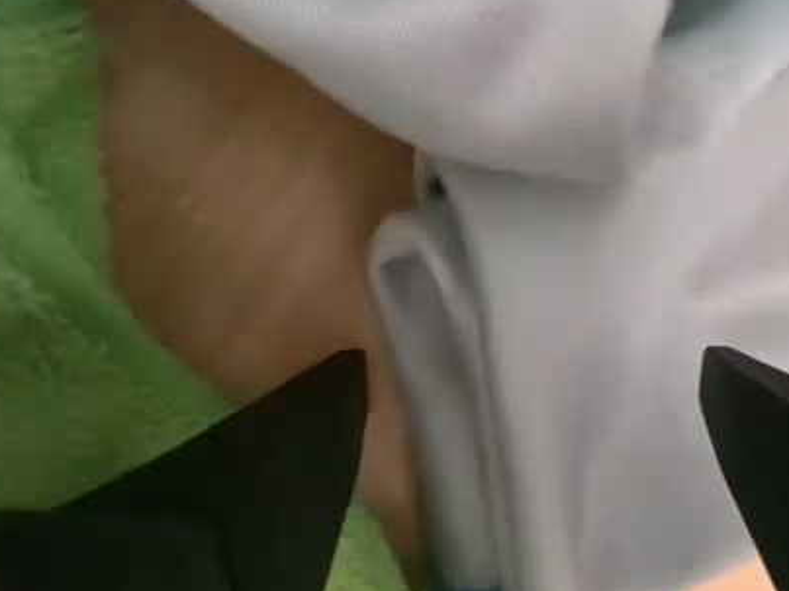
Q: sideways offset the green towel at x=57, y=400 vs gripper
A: Left: 0.064 m
